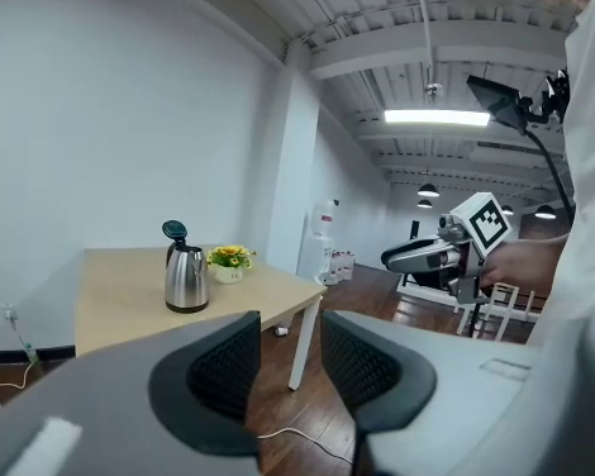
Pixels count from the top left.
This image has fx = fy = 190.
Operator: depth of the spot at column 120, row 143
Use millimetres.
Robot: 797 millimetres
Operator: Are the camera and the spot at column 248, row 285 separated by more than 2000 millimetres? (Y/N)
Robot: N
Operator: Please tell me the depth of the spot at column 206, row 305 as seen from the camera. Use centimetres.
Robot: 63.2 centimetres
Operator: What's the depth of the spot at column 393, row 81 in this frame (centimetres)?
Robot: 186.5 centimetres
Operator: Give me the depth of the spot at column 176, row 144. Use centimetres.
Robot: 107.3 centimetres
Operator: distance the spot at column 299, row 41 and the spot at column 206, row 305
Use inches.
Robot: 94.5 inches
